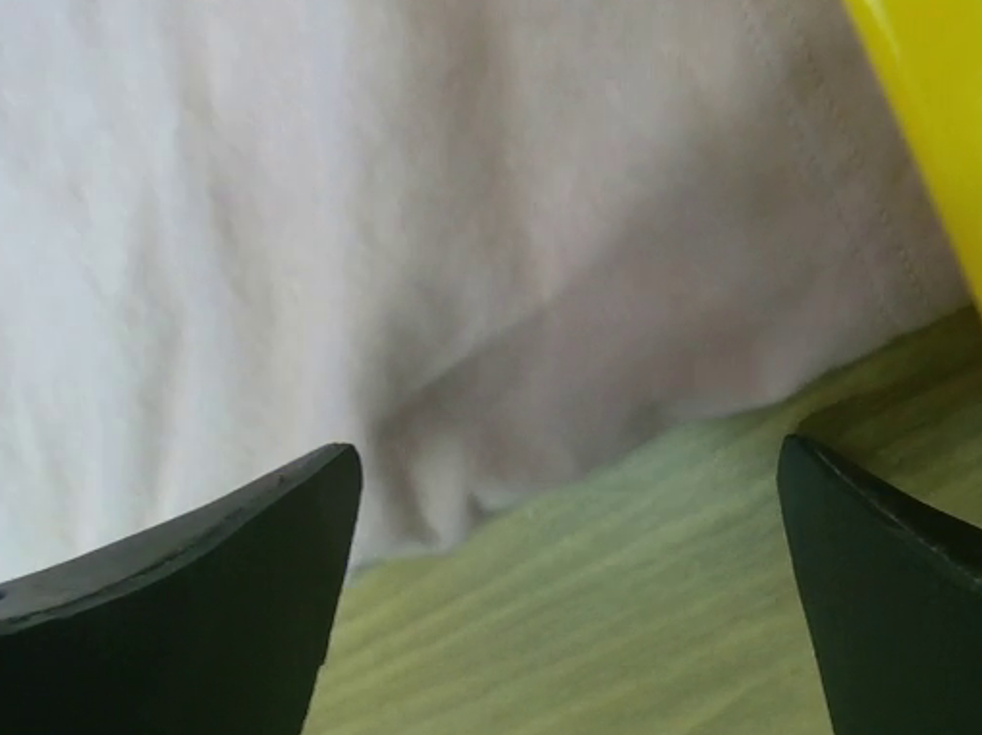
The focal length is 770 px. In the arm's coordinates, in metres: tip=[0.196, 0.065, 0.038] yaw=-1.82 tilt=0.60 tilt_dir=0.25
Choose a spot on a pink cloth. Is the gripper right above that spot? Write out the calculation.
Pink cloth: at (481, 188)
Going straight down, the gripper lands at: (592, 428)
Error right in the picture ≈ -0.022 m
Error up in the picture ≈ 0.050 m
Picture right, in the arm's axes = (cos(yaw), sin(yaw)) = (cos(-1.82), sin(-1.82)) = (-0.247, -0.969)
Picture up, in the arm's axes = (-sin(yaw), cos(yaw)) = (0.969, -0.247)
Move = error right × picture right + error up × picture up = -0.022 × (-0.247, -0.969) + 0.050 × (0.969, -0.247) = (0.054, 0.009) m
Goal = tip + move = (0.196, 0.065) + (0.054, 0.009) = (0.250, 0.074) m
Distance to move = √(0.054² + 0.009²) = 0.055 m
Lined up (within 0.02 m)? 0.055 ≥ 0.02, so no
